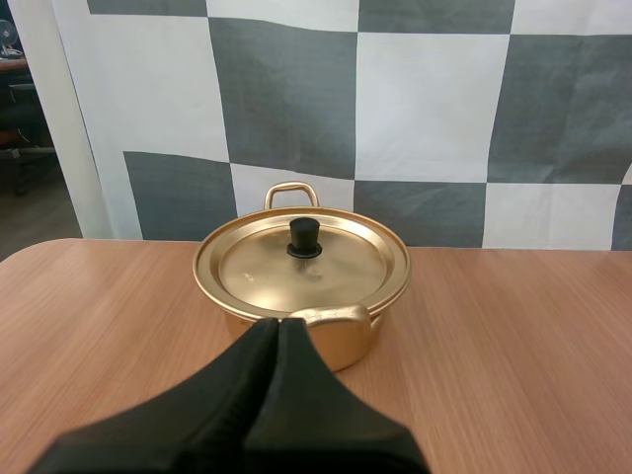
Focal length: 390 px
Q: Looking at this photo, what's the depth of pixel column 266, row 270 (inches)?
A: 11.5 inches
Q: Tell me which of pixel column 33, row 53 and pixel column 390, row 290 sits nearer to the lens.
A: pixel column 390, row 290
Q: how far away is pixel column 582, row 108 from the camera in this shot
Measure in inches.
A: 16.6 inches
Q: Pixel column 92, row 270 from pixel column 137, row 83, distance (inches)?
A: 8.8 inches
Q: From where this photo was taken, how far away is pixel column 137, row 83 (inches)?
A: 17.8 inches
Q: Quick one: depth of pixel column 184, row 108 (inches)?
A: 18.0 inches
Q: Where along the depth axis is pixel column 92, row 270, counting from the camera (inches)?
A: 16.3 inches
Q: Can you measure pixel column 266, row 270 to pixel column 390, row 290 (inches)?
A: 3.7 inches
